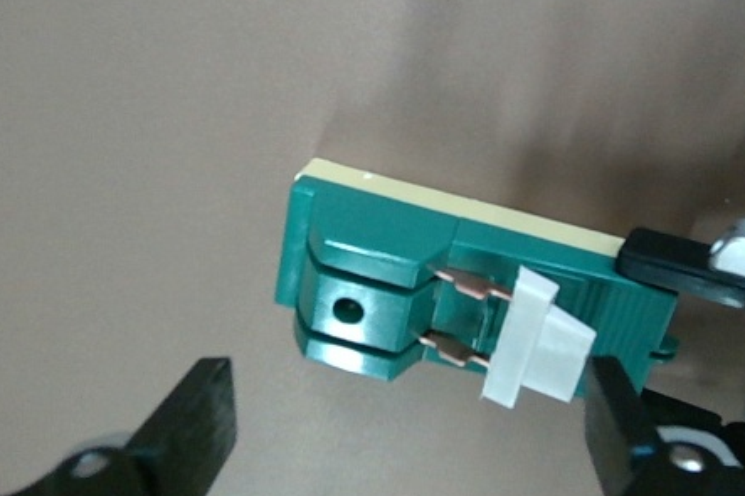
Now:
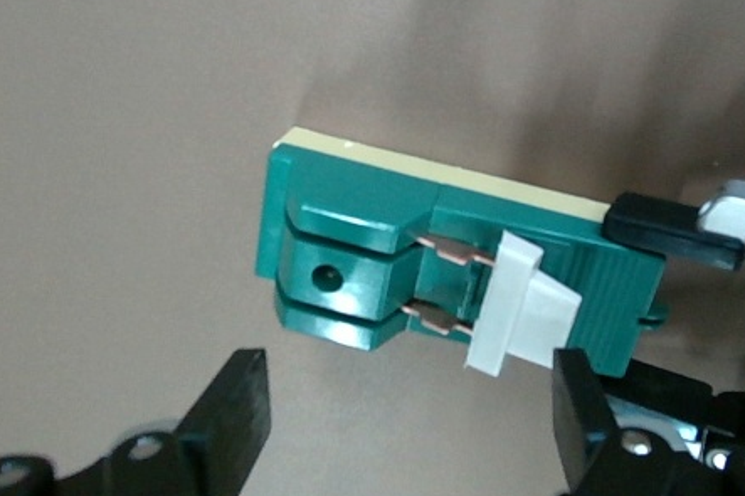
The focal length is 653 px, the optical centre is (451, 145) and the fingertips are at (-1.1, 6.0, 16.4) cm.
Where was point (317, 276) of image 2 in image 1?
[338, 308]
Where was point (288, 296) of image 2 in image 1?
[309, 327]
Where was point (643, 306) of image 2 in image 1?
[654, 341]
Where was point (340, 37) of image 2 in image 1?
[361, 70]
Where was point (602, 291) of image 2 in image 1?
[615, 326]
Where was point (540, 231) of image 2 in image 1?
[555, 266]
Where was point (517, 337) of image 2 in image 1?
[532, 371]
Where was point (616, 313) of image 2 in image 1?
[628, 347]
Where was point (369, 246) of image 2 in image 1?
[390, 280]
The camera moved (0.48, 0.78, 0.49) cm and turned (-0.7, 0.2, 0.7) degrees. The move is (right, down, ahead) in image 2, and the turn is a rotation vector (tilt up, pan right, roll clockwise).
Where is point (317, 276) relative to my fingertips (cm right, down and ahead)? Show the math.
In image 1: (338, 308)
Lens distortion: small
Without the rotation = (338, 308) rotated by (0.7, -0.2, -0.7) degrees = (338, 301)
Shift in y = 301 - 276 = 25 px
Pixels from centre = 301 - 145 = 156 px
Depth = (focal length * move down - pixels from centre * move ahead) / shift = (653 * 0.78 - 156 * 0.49) / 25 = (509.34 - 76.44) / 25 = 432.9 / 25 = 17.3 cm
Right of the camera = (x - centre x) * depth / focal length = (317 - 451) * 17.3 / 653 = -3.6 cm
Down from the camera = (y - centre y) * depth / focal length = (276 - 145) * 17.3 / 653 = 3.5 cm
From the fingertips = (right, down, depth) - fingertips = (-3.6, 3.5, 17.3) - (-1.1, 6.0, 16.4) = (-2.5, -2.5, 0.9) cm
Between the fingers? no
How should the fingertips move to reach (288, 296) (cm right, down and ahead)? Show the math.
In image 1: (309, 327)
Lens distortion: small
Without the rotation = (309, 327) rotated by (0.7, -0.2, -0.7) degrees = (309, 320)
Shift in y = 320 - 296 = 24 px
Pixels from centre = 320 - 145 = 175 px
Depth = (focal length * move down - pixels from centre * move ahead) / shift = (653 * 0.78 - 175 * 0.49) / 24 = (509.34 - 85.75) / 24 = 423.59 / 24 = 17.6 cm
Right of the camera = (x - centre x) * depth / focal length = (288 - 451) * 17.6 / 653 = -4.4 cm
Down from the camera = (y - centre y) * depth / focal length = (296 - 145) * 17.6 / 653 = 4.1 cm
From the fingertips = (right, down, depth) - fingertips = (-4.4, 4.1, 17.6) - (-1.1, 6.0, 16.4) = (-3.3, -1.9, 1.2) cm
Between the fingers? maybe
